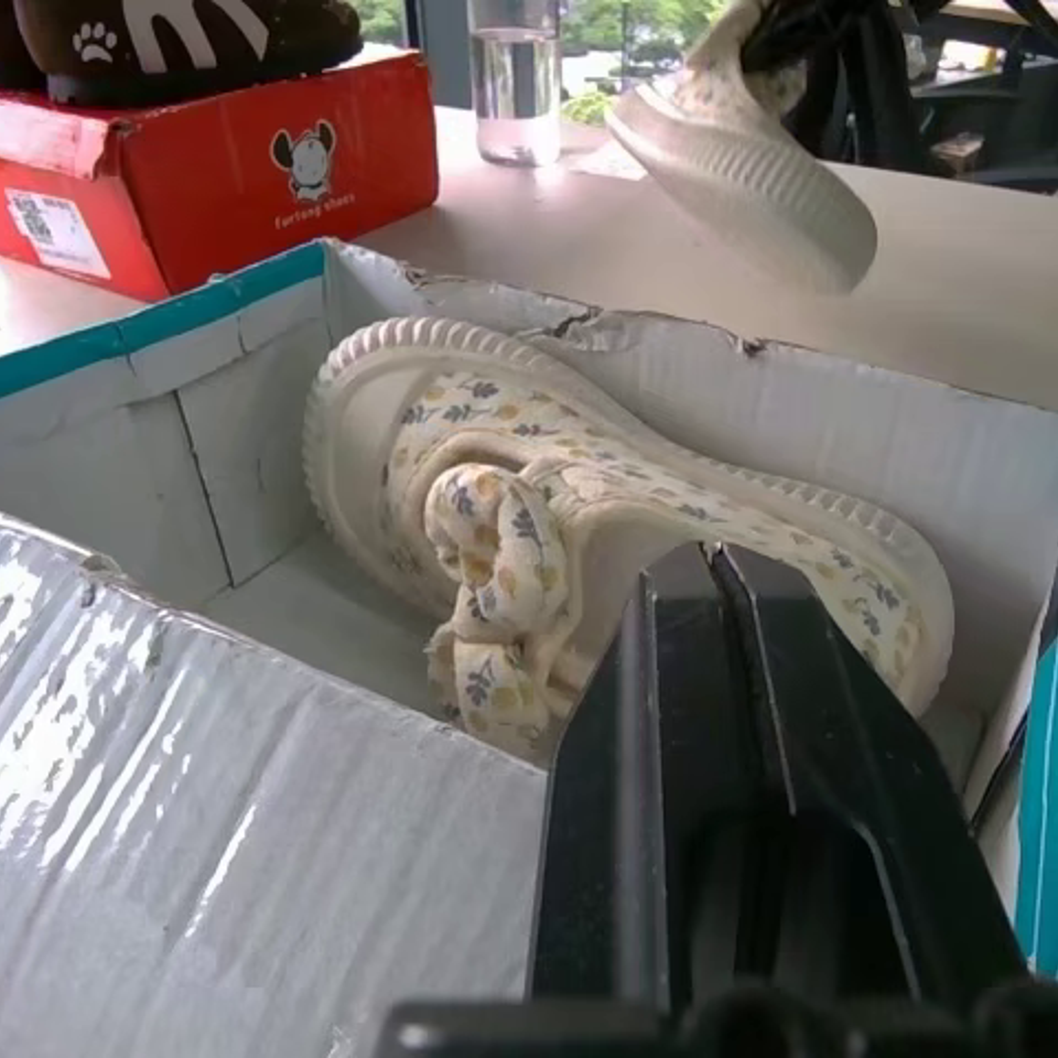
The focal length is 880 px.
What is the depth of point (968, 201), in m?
0.58
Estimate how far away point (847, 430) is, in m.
0.21
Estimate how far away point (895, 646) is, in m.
0.17
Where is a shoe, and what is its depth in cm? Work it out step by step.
Location: (106, 54)
Opposite edges: (31, 54), (353, 54)
Size in the image = 353 - 31 = 322 px
Actual size: about 13.6 cm
Distance from the camera = focal length * actual size / size in the image = 880 * 13.6 / 322 = 37.2 cm
